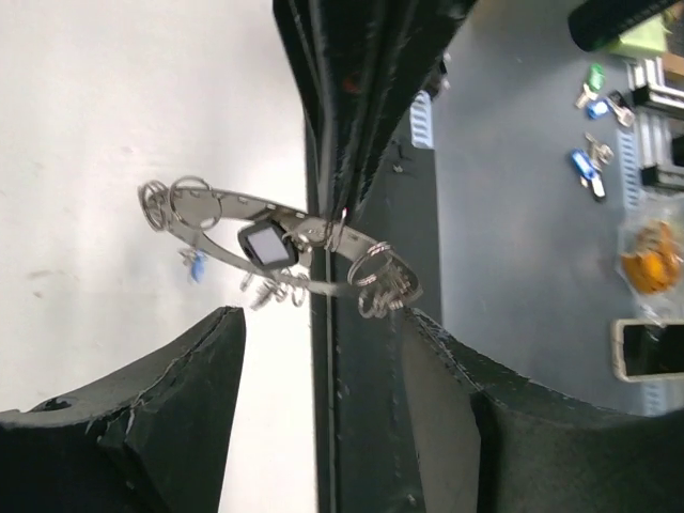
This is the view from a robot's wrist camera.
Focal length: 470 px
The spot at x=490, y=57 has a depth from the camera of 60.5 centimeters.
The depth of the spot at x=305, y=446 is 43.6 centimeters.
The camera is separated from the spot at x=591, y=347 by 61.4 centimeters.
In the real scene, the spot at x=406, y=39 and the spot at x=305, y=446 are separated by 39.9 centimeters, point to point.
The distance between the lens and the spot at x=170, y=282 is 40.3 centimeters.
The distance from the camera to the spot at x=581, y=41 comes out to 67.7 centimeters.
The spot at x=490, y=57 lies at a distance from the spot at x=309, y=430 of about 50.5 centimeters.
